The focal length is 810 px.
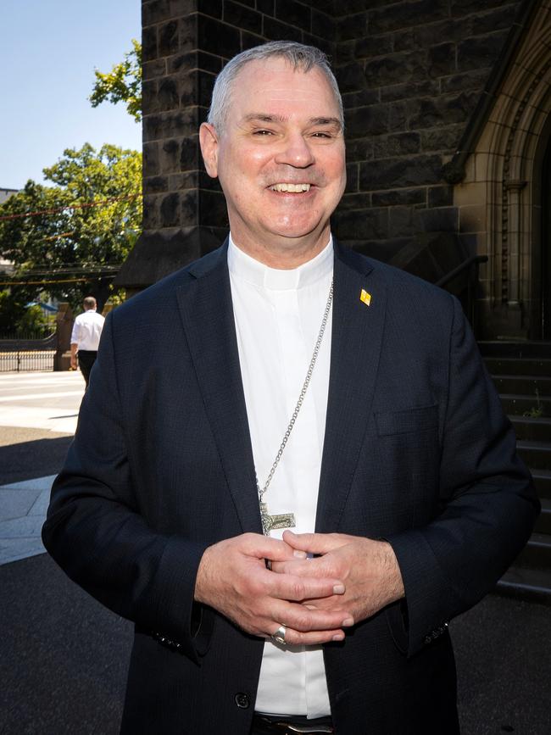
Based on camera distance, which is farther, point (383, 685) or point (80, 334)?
point (80, 334)

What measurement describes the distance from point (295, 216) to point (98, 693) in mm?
2975

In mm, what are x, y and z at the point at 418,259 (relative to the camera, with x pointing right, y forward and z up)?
(1488, 8484, 1121)

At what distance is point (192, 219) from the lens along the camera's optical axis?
8.09 metres

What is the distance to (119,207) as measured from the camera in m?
60.9

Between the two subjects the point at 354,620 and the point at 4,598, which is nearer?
the point at 354,620

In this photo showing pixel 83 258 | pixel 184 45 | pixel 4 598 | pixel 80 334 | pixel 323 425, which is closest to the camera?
pixel 323 425

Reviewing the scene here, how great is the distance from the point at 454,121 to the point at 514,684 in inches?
265

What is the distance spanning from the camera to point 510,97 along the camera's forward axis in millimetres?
8680

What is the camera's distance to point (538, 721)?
3.59 m

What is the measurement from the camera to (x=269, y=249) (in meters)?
1.89

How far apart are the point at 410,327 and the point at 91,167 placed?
64149mm

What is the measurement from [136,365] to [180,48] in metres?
7.02

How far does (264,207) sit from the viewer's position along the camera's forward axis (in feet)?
5.96

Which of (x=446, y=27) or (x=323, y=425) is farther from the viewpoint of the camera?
(x=446, y=27)

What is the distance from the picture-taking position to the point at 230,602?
4.97 feet

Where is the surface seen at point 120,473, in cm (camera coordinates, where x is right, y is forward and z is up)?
(-33, 176, -23)

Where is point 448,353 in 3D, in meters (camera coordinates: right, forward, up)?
(0.38, 1.80, 0.03)

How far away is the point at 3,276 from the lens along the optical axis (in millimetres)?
61312

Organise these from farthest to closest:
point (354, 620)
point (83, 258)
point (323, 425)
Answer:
1. point (83, 258)
2. point (323, 425)
3. point (354, 620)

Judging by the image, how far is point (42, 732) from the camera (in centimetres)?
354

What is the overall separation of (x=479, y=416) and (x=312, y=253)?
54cm

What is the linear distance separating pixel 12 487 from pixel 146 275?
98.8 inches
